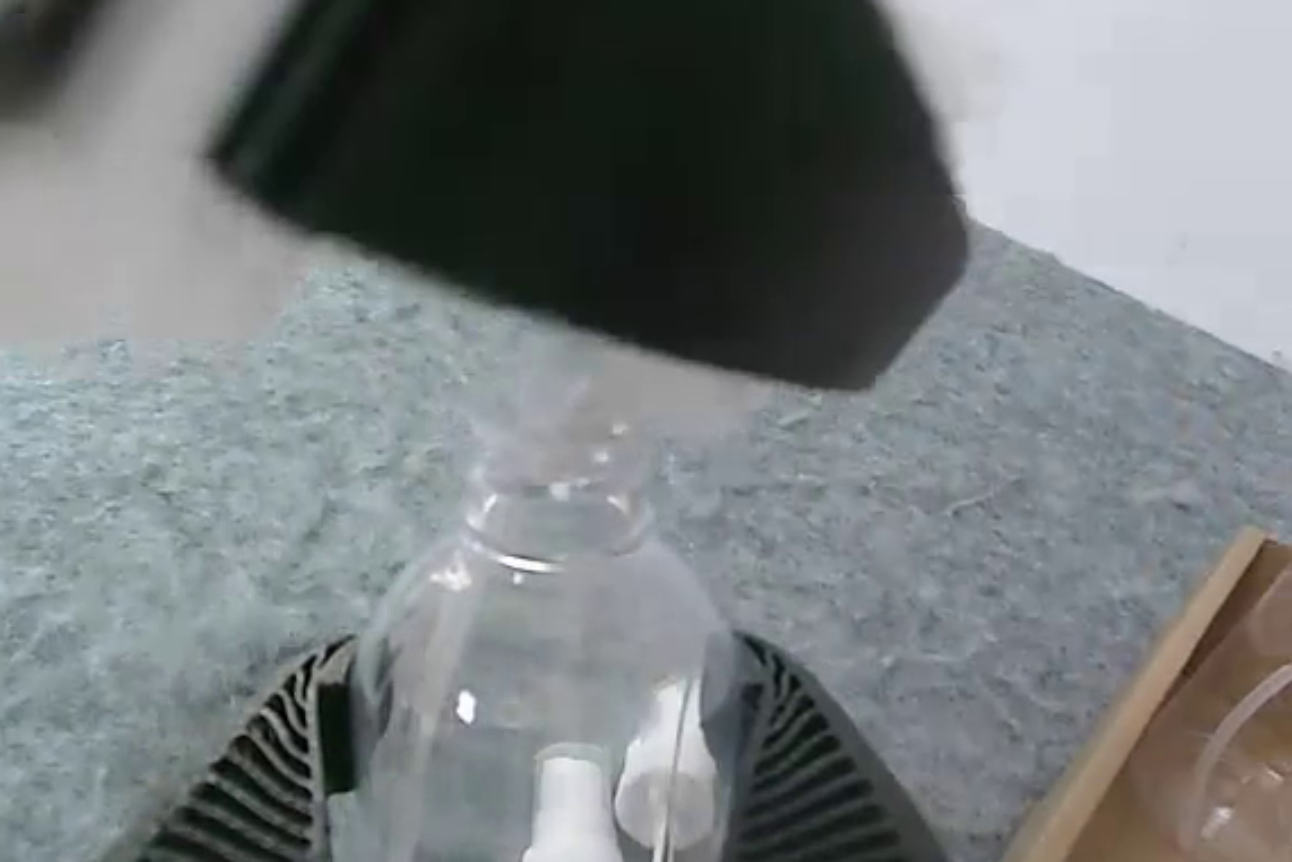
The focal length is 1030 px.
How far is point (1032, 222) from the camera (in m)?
0.444
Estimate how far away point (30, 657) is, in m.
0.250
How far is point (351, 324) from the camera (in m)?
0.346
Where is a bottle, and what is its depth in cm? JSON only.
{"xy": [546, 686], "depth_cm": 12.9}
